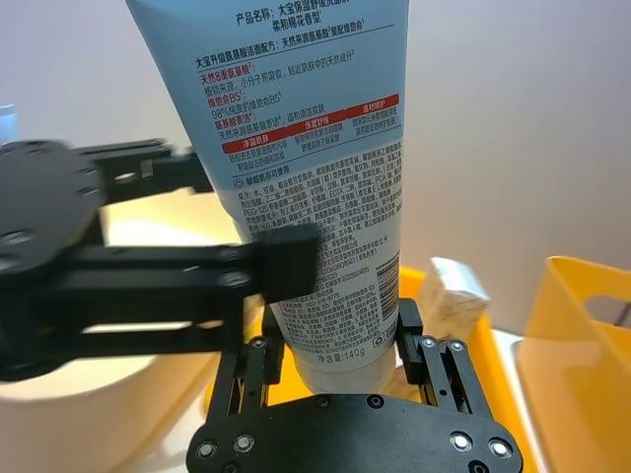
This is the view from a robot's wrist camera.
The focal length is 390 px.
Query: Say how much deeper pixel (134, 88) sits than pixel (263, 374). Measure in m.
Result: Approx. 0.342 meters.
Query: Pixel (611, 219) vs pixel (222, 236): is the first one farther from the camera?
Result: No.
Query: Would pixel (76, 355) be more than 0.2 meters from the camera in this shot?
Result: No.
